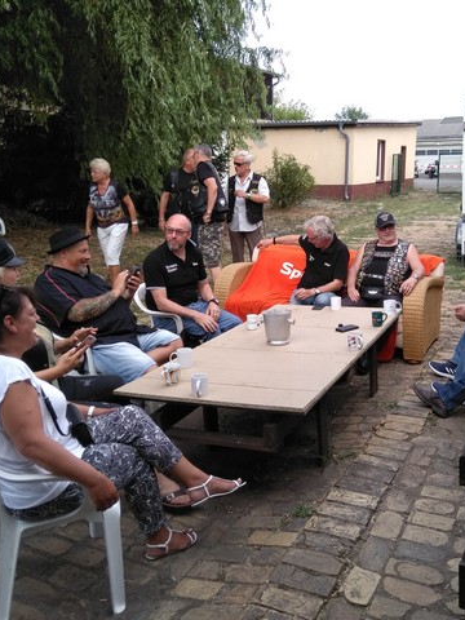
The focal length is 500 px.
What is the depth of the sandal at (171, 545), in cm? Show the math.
Endpoints: (144, 552), (197, 536)
Real size ≈ 25.6 cm
Apparent size = sqrt((197 - 144)^2 + (552 - 536)^2) = 55 px
Distance from the camera = focal length * real size / apparent size = 500 * 25.6 / 55 = 232.7 cm
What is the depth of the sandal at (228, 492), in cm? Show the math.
Endpoints: (191, 503), (246, 483)
Real size ≈ 24.3 cm
Apparent size = sqrt((246 - 191)^2 + (503 - 483)^2) = 59 px
Distance from the camera = focal length * real size / apparent size = 500 * 24.3 / 59 = 205.9 cm
